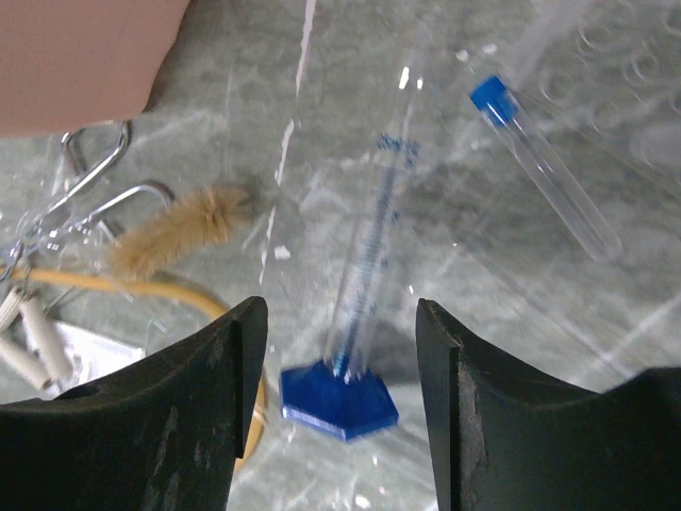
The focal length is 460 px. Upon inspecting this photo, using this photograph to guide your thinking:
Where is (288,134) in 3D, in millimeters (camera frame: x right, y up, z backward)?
(-24, 56, -216)

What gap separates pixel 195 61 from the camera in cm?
22.6

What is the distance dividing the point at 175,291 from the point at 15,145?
140 millimetres

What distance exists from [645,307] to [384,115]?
0.131m

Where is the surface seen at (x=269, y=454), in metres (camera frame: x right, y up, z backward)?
(-0.040, -0.113, -0.265)

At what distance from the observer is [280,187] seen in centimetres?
22.5

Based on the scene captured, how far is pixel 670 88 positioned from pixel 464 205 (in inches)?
3.29

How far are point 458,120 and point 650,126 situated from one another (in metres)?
0.070

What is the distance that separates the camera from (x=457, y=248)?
7.86 inches

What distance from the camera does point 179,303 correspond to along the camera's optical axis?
265mm

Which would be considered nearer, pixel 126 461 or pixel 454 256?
pixel 126 461

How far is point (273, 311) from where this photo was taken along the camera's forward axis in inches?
9.52

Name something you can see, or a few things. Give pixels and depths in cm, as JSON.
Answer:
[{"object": "tan tubing", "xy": [165, 290], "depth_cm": 25.6}, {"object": "graduated cylinder", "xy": [374, 234], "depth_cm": 21.2}, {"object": "blue-capped tube", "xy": [542, 170], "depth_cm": 18.0}]

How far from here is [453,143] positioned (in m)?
0.190

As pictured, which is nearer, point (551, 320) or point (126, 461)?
point (126, 461)

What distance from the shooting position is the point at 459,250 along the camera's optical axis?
0.654ft

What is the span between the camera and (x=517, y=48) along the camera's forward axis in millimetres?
173

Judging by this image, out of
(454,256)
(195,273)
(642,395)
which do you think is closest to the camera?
(642,395)
